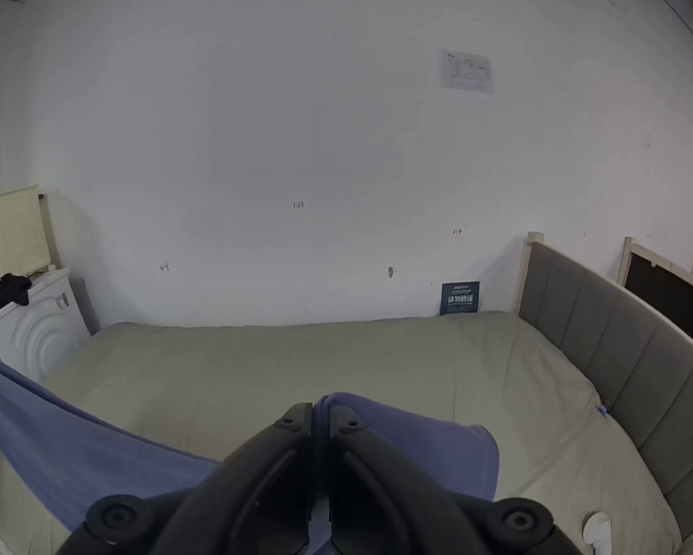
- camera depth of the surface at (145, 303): 110.6 cm
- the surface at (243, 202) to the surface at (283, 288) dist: 37.6 cm
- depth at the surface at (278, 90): 83.0 cm
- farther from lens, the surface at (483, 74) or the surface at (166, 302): the surface at (166, 302)
